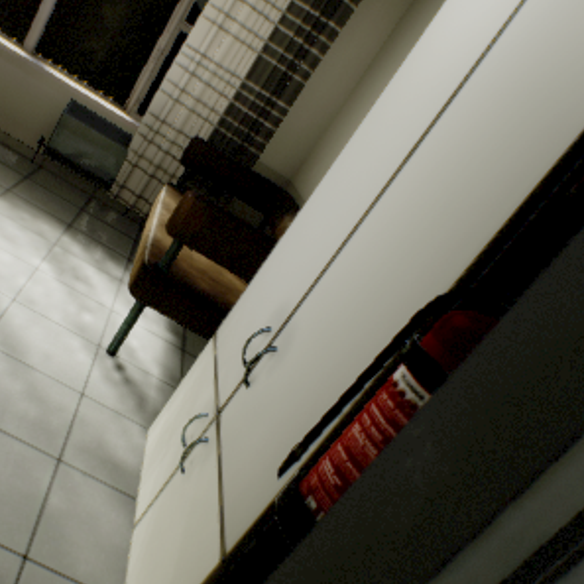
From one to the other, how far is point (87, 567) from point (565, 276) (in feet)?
5.77

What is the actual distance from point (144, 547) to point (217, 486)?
0.43 metres

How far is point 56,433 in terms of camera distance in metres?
2.35

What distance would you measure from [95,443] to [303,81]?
142 inches

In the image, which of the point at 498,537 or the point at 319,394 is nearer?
the point at 498,537

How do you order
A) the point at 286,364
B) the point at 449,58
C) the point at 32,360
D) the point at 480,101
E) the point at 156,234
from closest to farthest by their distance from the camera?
the point at 480,101 < the point at 286,364 < the point at 449,58 < the point at 32,360 < the point at 156,234

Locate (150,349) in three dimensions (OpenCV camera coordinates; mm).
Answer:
(-825, 329, 3513)

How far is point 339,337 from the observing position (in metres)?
1.47

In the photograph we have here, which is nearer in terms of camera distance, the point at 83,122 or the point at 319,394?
the point at 319,394

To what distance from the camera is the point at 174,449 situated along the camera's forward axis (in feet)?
6.90

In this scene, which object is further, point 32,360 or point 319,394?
point 32,360

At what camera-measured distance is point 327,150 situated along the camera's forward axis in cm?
502

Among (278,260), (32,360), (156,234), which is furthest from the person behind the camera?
(156,234)

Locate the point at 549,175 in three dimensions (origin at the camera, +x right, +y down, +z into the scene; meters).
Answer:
(0.40, -0.18, 1.14)

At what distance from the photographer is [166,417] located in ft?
7.94

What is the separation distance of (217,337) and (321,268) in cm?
73

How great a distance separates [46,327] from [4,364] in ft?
1.62

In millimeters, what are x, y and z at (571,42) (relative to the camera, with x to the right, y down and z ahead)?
(493, -458, 1322)

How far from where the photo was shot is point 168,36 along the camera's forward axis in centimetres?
507

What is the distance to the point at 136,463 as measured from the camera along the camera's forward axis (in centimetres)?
253

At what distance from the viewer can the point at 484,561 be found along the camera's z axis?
62cm

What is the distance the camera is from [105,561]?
1.97m

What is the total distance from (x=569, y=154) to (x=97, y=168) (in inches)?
180
